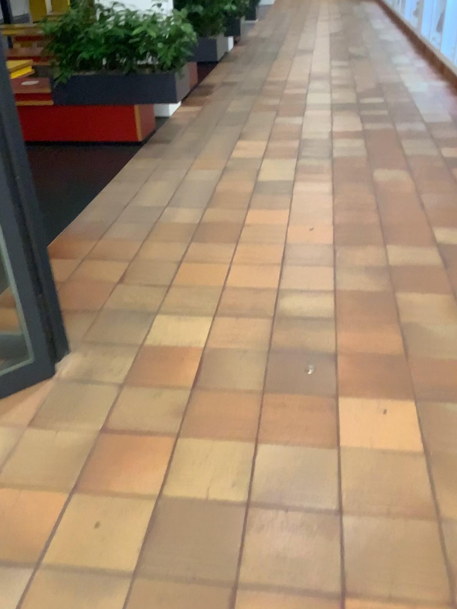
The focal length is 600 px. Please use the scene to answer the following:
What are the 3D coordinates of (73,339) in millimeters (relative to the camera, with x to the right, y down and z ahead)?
(-627, 142, 2433)

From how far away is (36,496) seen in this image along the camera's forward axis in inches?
68.1

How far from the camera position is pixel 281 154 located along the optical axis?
15.0 ft

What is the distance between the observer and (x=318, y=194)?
3.82m

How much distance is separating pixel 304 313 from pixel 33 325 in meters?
1.10

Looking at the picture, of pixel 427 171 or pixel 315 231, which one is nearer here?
pixel 315 231

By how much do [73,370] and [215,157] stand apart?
108 inches

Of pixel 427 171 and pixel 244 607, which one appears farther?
pixel 427 171

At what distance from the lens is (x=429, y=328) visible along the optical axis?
243 centimetres

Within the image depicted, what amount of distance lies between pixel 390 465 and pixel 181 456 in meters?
0.63

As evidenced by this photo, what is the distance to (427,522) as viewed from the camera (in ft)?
5.26

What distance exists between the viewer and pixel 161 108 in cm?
481

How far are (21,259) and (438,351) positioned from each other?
60.6 inches

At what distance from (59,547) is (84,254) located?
73.0 inches

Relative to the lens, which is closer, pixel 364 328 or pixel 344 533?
pixel 344 533

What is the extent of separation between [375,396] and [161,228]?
5.87 feet

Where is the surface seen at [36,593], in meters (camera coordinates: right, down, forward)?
(-0.47, 0.70, 1.46)

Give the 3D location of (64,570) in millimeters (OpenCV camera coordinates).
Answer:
(-412, 670, 1511)

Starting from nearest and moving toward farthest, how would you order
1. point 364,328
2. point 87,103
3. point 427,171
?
1. point 364,328
2. point 427,171
3. point 87,103

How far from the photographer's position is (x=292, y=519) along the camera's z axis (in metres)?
1.63

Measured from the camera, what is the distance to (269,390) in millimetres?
2117

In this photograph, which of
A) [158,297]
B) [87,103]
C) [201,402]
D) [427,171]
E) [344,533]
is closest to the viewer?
[344,533]

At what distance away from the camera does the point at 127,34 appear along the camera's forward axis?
4399 mm
